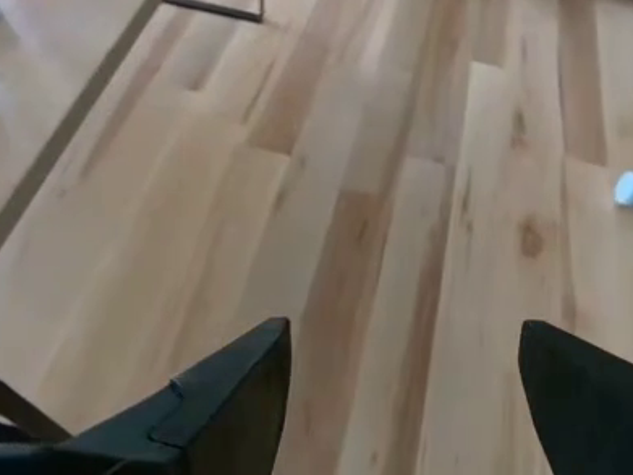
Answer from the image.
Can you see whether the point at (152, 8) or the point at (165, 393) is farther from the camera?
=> point at (152, 8)
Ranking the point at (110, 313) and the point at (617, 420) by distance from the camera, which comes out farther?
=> point at (110, 313)
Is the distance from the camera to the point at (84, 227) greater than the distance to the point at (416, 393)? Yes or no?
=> yes
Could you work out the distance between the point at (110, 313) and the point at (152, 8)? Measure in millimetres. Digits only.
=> 182
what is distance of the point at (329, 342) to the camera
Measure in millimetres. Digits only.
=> 337
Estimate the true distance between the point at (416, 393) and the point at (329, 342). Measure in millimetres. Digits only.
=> 64
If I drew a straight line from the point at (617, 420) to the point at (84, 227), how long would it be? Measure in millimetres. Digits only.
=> 368
